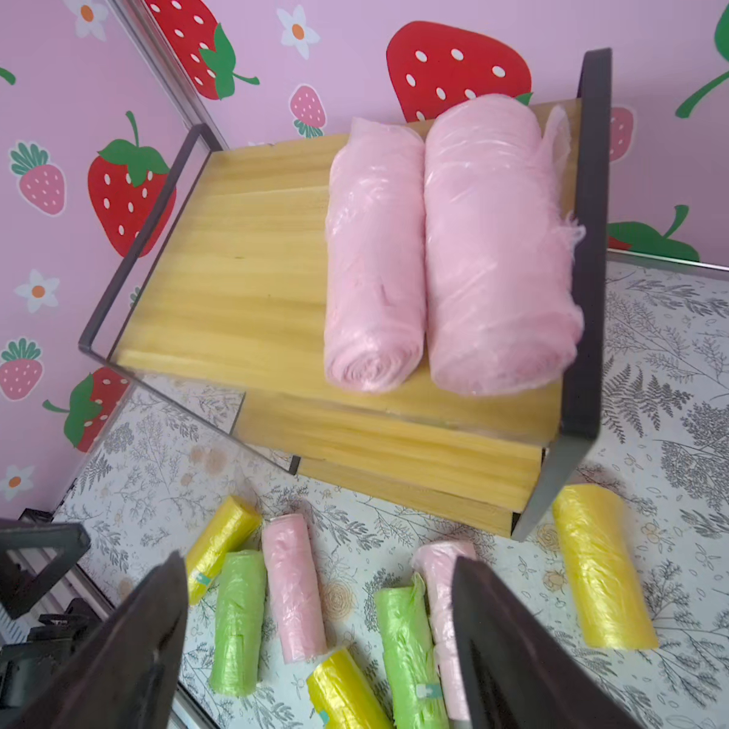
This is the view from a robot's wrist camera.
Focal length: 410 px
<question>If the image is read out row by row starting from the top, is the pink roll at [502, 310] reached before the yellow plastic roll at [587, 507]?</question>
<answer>yes</answer>
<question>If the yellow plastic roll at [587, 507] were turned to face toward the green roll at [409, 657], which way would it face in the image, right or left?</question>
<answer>left</answer>
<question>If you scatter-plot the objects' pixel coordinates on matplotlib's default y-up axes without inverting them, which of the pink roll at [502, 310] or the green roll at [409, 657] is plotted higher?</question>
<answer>the green roll</answer>
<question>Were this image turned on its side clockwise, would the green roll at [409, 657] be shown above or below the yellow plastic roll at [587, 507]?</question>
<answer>above</answer>
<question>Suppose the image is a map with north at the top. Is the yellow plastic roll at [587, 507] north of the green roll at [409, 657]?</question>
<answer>yes</answer>
